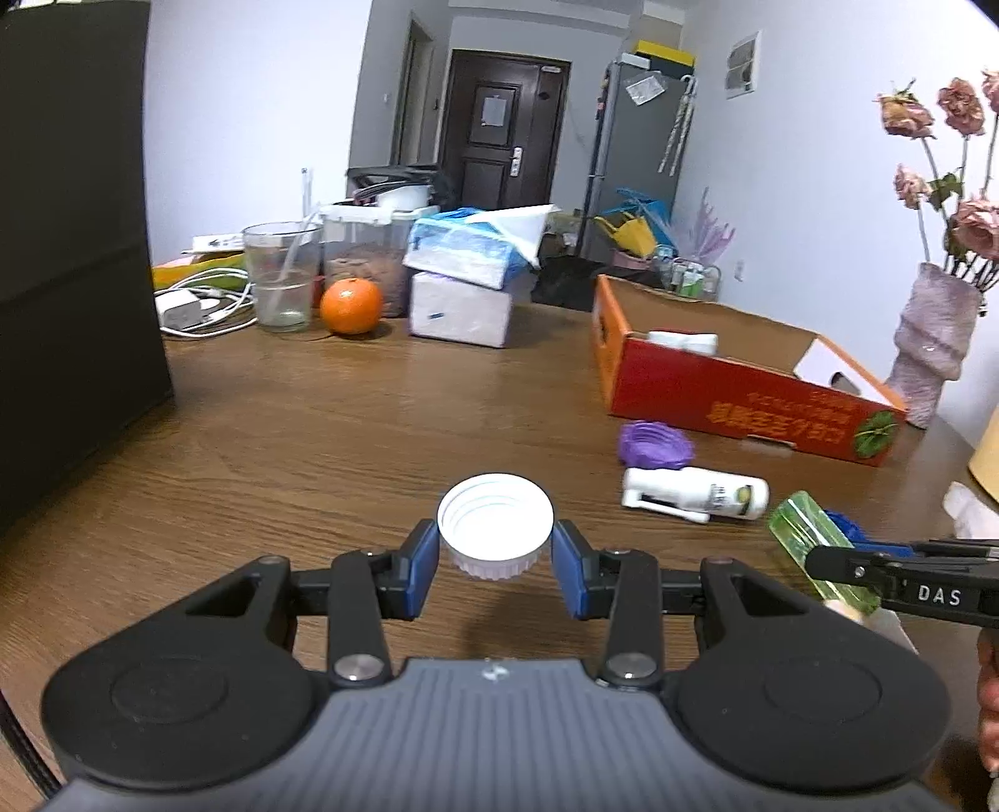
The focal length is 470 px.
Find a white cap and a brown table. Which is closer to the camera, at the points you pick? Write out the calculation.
White cap: at (496, 523), depth ≈ 15.6 cm
Brown table: at (326, 437), depth ≈ 30.3 cm
Compare the depths: 15.6 < 30.3
Closer: white cap
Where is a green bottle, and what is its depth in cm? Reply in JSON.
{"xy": [811, 536], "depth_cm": 21.9}
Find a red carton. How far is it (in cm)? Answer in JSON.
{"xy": [737, 390], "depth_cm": 35.1}
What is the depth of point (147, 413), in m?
0.291
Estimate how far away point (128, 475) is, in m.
0.232
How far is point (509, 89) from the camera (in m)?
3.744
